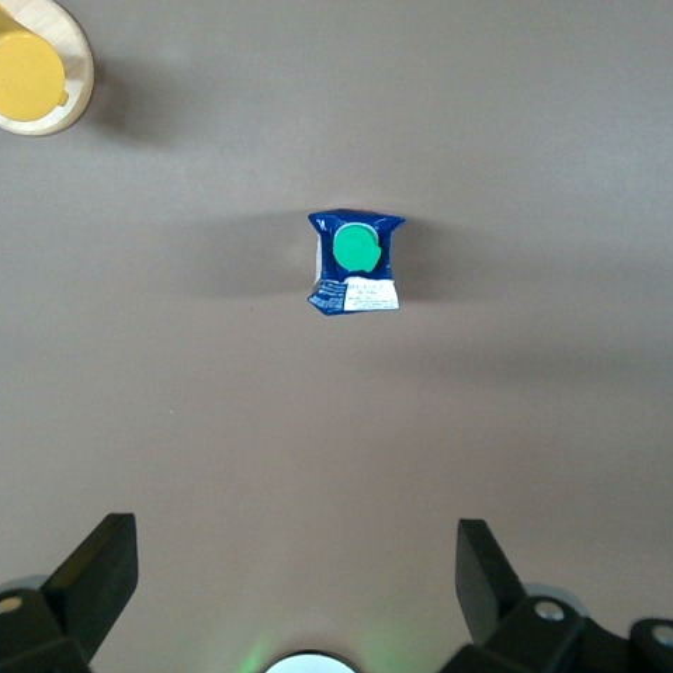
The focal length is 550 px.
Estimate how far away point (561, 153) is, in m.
0.55
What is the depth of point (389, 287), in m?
0.38
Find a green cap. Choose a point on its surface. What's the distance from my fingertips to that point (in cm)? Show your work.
Where the fingertips would meet: pixel (297, 549), depth ≈ 16.4 cm
Green cap: pixel (357, 252), depth ≈ 37.3 cm
Forward = object depth - fingertip depth = 37.3 - 16.4 = 20.9 cm
Right of the fingertips ≈ 2.8 cm
Down from the fingertips ≈ -12.4 cm
Straight-line distance = √(forward² + right² + down²) = √(20.9² + 2.8² + (-12.4)²) = 24.5 cm
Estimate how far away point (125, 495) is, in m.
0.66
